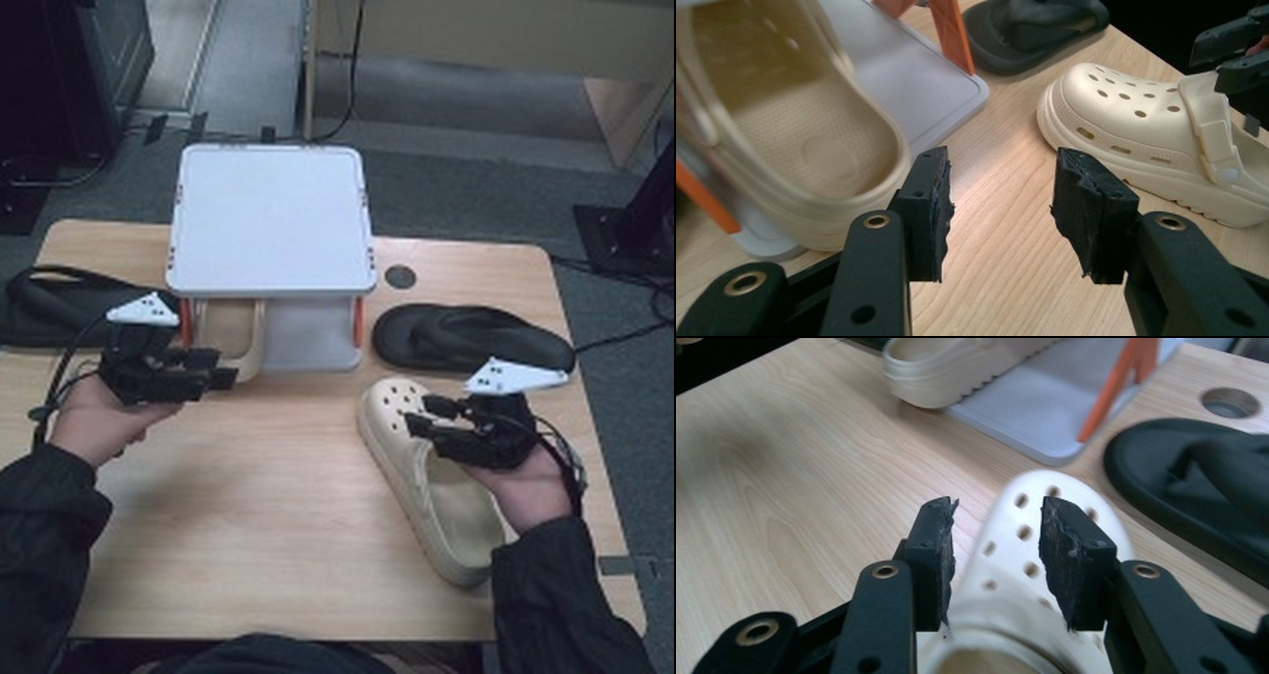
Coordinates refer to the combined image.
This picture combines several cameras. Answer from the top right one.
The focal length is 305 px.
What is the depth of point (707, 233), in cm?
18.3
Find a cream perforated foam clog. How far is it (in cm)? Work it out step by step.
Position in the image: (795, 132)
Edges: (717, 168), (839, 43)
Size in the image = √((839 − 717)² + (168 − 43)²) = 175 px
Actual size ≈ 9.8 cm
Distance = focal length × actual size ÷ size in the image = 305 × 9.8 ÷ 175 = 17.1 cm
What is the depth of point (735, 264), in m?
0.178
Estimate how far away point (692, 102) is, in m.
0.142
